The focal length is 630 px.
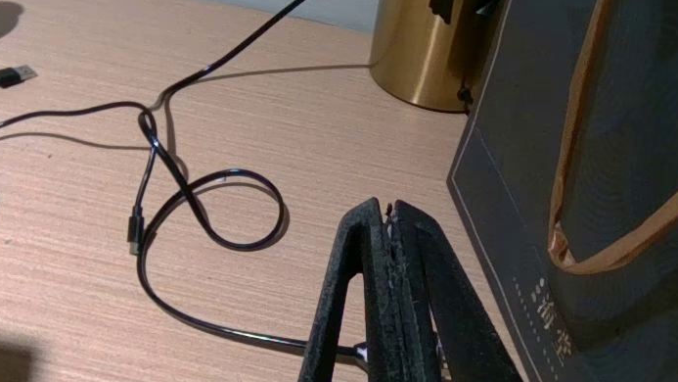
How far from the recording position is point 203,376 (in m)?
0.315

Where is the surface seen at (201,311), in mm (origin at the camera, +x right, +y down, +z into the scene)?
(-77, 67, 347)

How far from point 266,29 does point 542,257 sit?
35.5 centimetres

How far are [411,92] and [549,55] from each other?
21.3 centimetres

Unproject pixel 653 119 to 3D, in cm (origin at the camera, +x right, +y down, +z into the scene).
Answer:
(12.4, -2.8, 25.2)

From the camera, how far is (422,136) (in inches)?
19.95

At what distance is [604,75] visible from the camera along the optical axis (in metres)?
0.277

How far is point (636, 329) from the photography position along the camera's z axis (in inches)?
10.36

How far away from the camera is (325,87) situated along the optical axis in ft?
1.771

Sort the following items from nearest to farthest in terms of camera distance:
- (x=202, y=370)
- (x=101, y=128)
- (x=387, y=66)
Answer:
(x=202, y=370), (x=101, y=128), (x=387, y=66)

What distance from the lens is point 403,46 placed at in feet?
1.702

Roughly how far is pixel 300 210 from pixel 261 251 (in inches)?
1.83

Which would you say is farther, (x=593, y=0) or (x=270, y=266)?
(x=270, y=266)

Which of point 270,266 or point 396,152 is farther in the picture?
point 396,152

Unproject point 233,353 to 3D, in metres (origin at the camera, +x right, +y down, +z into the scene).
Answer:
(-0.056, 0.086, 0.329)

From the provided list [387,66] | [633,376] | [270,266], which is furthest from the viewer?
[387,66]

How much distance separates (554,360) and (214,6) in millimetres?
459

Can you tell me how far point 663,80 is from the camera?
0.807 feet

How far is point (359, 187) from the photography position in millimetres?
447

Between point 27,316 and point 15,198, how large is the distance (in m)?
0.098

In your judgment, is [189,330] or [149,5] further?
[149,5]

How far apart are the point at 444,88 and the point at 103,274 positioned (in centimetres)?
30.6

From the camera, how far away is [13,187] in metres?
0.398
